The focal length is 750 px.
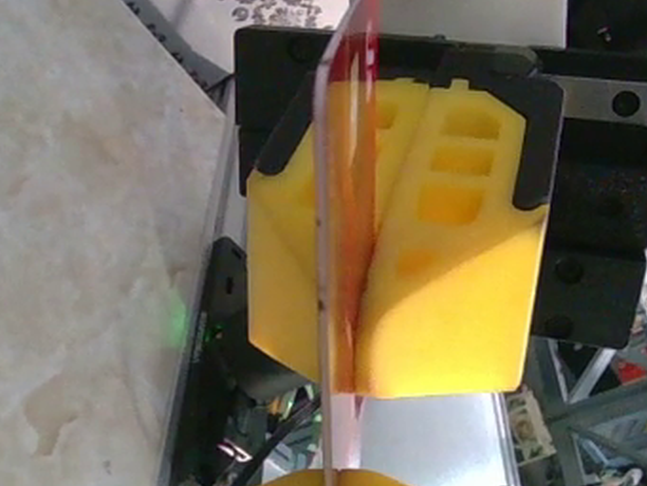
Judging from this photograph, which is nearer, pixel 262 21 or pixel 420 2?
pixel 420 2

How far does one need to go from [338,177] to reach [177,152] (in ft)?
1.64

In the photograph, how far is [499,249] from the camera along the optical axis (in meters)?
0.11

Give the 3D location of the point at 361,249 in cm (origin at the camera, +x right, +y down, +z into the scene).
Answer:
(0.6, 0.1, 10.8)

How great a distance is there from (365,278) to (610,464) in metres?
3.67

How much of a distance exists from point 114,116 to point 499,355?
450 millimetres

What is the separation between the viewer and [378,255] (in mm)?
114

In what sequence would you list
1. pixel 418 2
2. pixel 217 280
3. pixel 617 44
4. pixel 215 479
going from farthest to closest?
pixel 217 280, pixel 215 479, pixel 617 44, pixel 418 2

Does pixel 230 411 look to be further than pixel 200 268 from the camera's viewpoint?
No

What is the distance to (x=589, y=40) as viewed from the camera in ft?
0.73

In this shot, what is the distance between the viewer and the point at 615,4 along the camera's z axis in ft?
0.72

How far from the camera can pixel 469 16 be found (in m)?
0.18

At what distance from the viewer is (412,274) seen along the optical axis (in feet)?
0.36

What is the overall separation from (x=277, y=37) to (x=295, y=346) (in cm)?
8.3

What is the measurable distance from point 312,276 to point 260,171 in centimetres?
2.7

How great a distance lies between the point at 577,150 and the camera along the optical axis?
17.5cm

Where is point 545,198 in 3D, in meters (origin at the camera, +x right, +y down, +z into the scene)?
(0.036, -0.007, 0.121)

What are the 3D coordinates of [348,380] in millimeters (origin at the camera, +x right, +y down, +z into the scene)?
(3, 19, 104)

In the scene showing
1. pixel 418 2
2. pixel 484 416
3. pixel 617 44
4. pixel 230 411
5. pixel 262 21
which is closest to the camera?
pixel 418 2

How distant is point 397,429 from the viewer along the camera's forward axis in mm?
701

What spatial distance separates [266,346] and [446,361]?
3.1cm

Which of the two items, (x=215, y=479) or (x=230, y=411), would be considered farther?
(x=230, y=411)

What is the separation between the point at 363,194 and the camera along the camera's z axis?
0.11 meters
